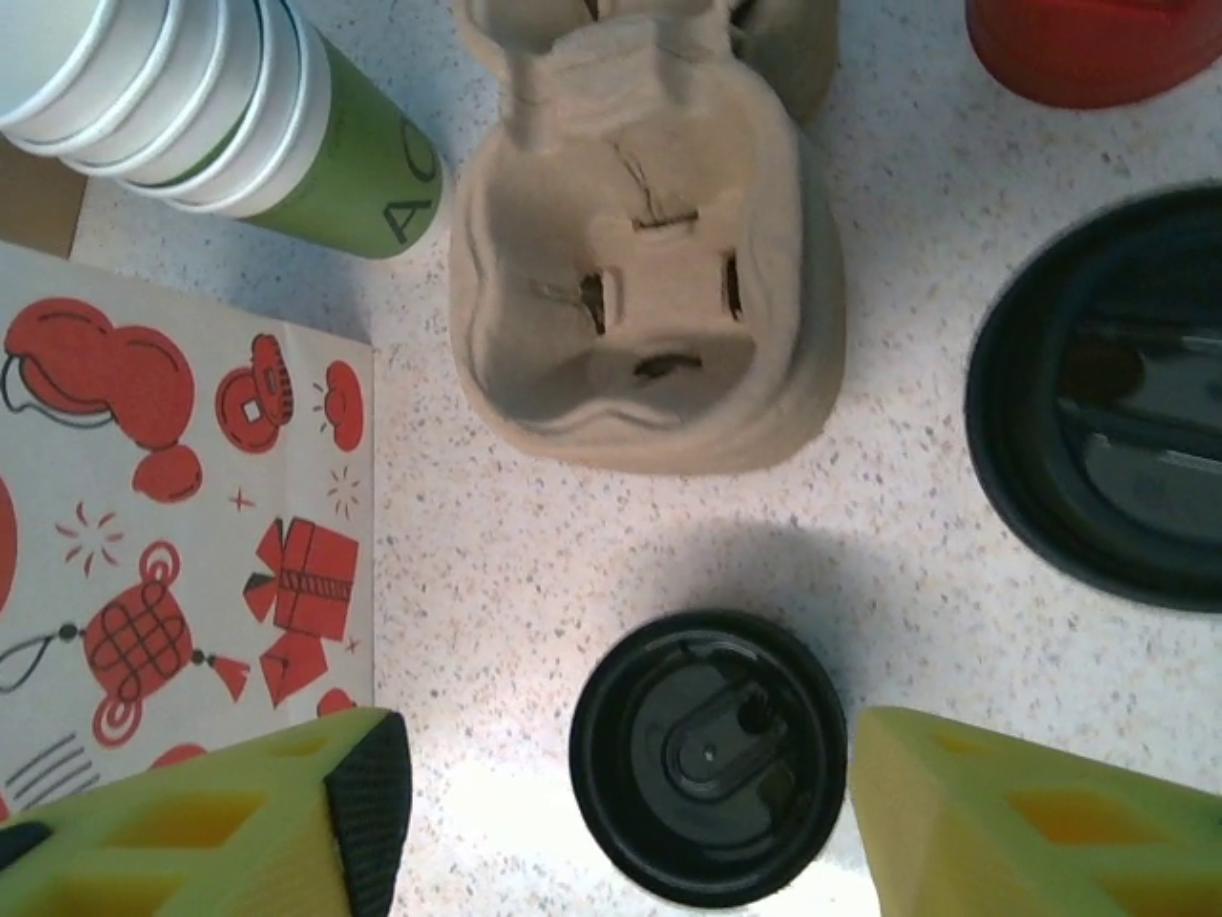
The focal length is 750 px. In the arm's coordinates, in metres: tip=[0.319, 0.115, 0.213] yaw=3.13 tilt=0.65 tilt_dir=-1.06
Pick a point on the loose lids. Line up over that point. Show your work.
Loose lids: pixel (707, 755)
Where the gripper would land: (815, 605)
Error right in the image ≈ -0.032 m
Error up in the image ≈ -0.047 m
Image right, in the arm's axes = (cos(yaw), sin(yaw)) = (cos(3.13), sin(3.13)) = (-1.000, 0.012)
Image up, in the arm's axes = (-sin(yaw), cos(yaw)) = (-0.012, -1.000)
Move = error right · image right + error up · image up = -0.032 · (-1.000, 0.012) + (-0.047) · (-0.012, -1.000) = (0.033, 0.047) m
Goal = tip + move = (0.319, 0.115) + (0.033, 0.047) = (0.352, 0.162) m
Length of the move = √(0.033² + 0.047²) = 0.057 m
Lined up before the move (within 0.02 m)? 0.057 ≥ 0.02, so no
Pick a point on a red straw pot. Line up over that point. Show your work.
Red straw pot: pixel (1089, 39)
Where the gripper would land: (815, 605)
Error right in the image ≈ 0.091 m
Error up in the image ≈ 0.173 m
Image right, in the arm's axes = (cos(yaw), sin(yaw)) = (cos(3.13), sin(3.13)) = (-1.000, 0.012)
Image up, in the arm's axes = (-sin(yaw), cos(yaw)) = (-0.012, -1.000)
Move = error right · image right + error up · image up = 0.091 · (-1.000, 0.012) + 0.173 · (-0.012, -1.000) = (-0.093, -0.172) m
Goal = tip + move = (0.319, 0.115) + (-0.093, -0.172) = (0.226, -0.057) m
Length of the move = √((-0.093)² + (-0.172)²) = 0.196 m
Lined up before the move (within 0.02 m)? 0.196 ≥ 0.02, so no
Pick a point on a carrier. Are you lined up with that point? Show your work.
Carrier: pixel (650, 287)
Where the gripper would land: (815, 605)
Error right in the image ≈ -0.040 m
Error up in the image ≈ 0.106 m
Image right, in the arm's axes = (cos(yaw), sin(yaw)) = (cos(3.13), sin(3.13)) = (-1.000, 0.012)
Image up, in the arm's axes = (-sin(yaw), cos(yaw)) = (-0.012, -1.000)
Move = error right · image right + error up · image up = -0.040 · (-1.000, 0.012) + 0.106 · (-0.012, -1.000) = (0.039, -0.106) m
Goal = tip + move = (0.319, 0.115) + (0.039, -0.106) = (0.358, 0.009) m
Length of the move = √(0.039² + (-0.106)²) = 0.113 m
Lined up (within 0.02 m)? 0.113 ≥ 0.02, so no
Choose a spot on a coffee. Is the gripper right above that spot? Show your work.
Coffee: pixel (1108, 392)
Where the gripper would land: (815, 605)
Error right in the image ≈ 0.072 m
Error up in the image ≈ 0.054 m
Image right, in the arm's axes = (cos(yaw), sin(yaw)) = (cos(3.13), sin(3.13)) = (-1.000, 0.012)
Image up, in the arm's axes = (-sin(yaw), cos(yaw)) = (-0.012, -1.000)
Move = error right · image right + error up · image up = 0.072 · (-1.000, 0.012) + 0.054 · (-0.012, -1.000) = (-0.073, -0.053) m
Goal = tip + move = (0.319, 0.115) + (-0.073, -0.053) = (0.246, 0.062) m
Length of the move = √((-0.073)² + (-0.053)²) = 0.090 m
Lined up (within 0.02 m)? 0.090 ≥ 0.02, so no
